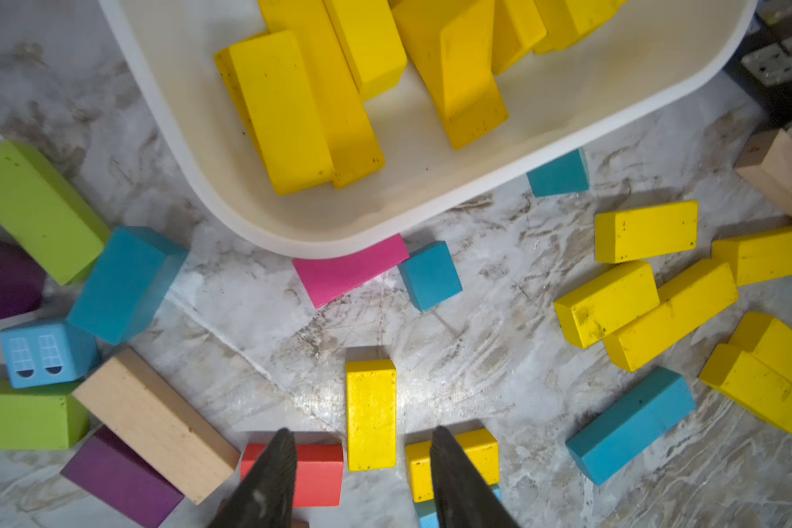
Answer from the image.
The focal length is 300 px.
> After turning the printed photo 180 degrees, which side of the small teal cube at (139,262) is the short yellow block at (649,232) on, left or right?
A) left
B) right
A
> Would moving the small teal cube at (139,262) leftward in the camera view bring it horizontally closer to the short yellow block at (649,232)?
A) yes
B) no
B
